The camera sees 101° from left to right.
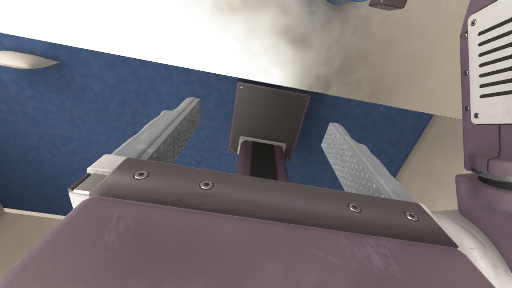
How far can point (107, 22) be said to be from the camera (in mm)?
476

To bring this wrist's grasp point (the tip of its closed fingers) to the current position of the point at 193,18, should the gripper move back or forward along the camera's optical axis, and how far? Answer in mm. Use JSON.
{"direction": "forward", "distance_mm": 285}

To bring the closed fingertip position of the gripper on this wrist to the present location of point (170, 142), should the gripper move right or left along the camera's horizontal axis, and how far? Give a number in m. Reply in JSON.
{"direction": "left", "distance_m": 0.055}

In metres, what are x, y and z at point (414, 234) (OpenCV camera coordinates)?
(0.049, 0.028, 0.066)

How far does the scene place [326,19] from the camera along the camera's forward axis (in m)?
0.466

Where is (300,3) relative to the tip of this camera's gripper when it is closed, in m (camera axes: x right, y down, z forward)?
(0.088, -0.283, 0.268)

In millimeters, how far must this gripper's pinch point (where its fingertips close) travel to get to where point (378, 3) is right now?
224

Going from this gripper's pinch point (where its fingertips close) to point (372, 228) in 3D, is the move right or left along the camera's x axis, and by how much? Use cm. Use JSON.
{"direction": "right", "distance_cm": 2.9}

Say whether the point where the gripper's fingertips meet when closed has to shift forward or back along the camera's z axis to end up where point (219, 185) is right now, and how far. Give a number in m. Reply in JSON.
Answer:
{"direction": "back", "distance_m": 0.115}

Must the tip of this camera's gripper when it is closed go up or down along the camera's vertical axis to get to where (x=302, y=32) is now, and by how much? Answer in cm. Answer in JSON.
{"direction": "up", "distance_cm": 23.5}

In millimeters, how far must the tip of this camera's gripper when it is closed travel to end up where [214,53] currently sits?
389

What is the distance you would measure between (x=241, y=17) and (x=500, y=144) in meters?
0.472

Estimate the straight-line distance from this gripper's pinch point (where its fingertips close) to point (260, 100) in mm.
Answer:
965

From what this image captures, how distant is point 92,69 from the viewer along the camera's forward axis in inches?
51.08

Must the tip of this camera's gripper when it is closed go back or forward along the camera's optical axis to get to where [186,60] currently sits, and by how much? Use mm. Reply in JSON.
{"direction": "forward", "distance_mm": 326}

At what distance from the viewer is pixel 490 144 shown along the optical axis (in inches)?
5.71

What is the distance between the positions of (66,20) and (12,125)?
1.642 m

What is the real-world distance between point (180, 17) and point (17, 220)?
254.0cm

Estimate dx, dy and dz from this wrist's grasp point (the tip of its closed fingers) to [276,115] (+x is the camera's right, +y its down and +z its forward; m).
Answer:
(0.106, -0.139, 0.979)

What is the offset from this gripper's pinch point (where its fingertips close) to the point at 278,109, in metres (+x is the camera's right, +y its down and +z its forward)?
(0.115, -0.169, 0.963)
